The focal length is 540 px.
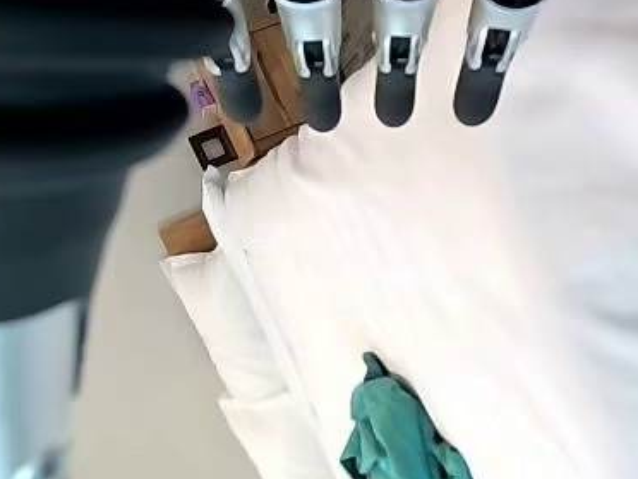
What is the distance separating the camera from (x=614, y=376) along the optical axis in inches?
13.85

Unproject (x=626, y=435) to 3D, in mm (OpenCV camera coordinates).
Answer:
(205, 129, 362)

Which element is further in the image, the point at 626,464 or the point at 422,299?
the point at 422,299

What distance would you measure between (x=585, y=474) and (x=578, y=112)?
0.262m

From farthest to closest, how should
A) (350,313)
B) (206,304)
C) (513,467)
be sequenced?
1. (206,304)
2. (350,313)
3. (513,467)

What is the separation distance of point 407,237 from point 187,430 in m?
1.148

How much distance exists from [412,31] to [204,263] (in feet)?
3.850

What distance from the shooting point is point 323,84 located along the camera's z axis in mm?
182

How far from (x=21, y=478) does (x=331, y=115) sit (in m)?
0.151

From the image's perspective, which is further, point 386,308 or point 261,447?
point 261,447

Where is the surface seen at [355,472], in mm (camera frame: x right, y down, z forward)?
(45, 282, 676)

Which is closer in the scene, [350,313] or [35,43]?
[35,43]

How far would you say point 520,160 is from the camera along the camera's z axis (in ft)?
1.118

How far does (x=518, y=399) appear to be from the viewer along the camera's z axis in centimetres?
41.9

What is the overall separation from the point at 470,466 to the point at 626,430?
19.6 cm

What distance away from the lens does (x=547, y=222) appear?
0.343 metres

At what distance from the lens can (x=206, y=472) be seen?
4.780 feet

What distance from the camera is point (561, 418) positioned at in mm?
393

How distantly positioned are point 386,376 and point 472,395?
0.591 feet

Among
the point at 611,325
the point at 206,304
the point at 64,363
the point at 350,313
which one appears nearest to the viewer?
the point at 64,363

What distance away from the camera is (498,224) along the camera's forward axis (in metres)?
0.371

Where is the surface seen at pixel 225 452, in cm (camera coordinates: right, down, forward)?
(-24.5, 55.9, 147.7)

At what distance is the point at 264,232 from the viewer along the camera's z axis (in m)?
0.883
